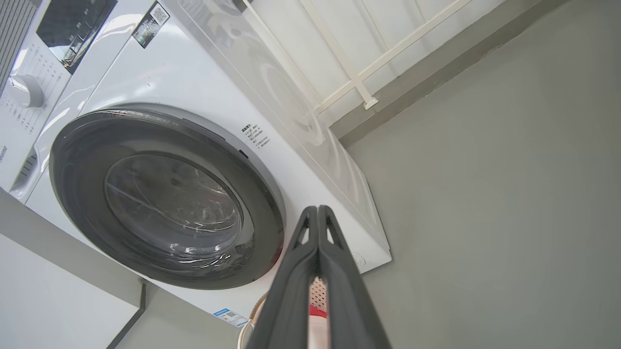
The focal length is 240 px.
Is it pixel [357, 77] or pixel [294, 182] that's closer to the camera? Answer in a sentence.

In this photo, of pixel [357, 77] and pixel [294, 182], the one closer to the camera is pixel [294, 182].

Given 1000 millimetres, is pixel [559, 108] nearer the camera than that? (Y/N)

Y

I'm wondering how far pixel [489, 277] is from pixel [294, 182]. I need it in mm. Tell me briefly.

Between pixel [294, 182] and pixel [489, 277], the distance is 455 millimetres.

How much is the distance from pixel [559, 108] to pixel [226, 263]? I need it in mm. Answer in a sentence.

The real-world distance between pixel [559, 108] and pixel [226, 263] is approximately 999 millimetres.

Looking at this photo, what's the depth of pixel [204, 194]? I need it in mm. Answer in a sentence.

From where the picture was taken, pixel [204, 194] is about 515 millimetres away.

